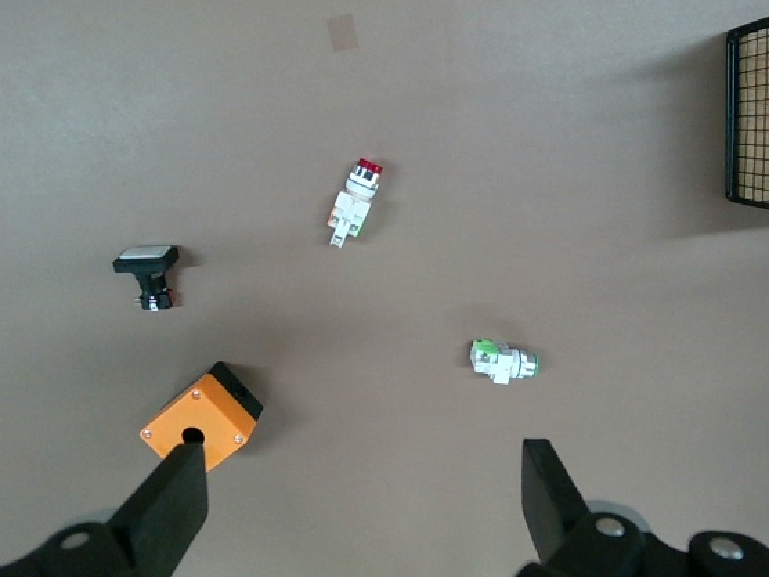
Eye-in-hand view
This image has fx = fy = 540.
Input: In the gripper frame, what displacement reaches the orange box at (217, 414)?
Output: 6.3 in left, 4.7 in down, 12.7 in forward
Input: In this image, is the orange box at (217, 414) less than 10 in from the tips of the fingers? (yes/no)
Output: No
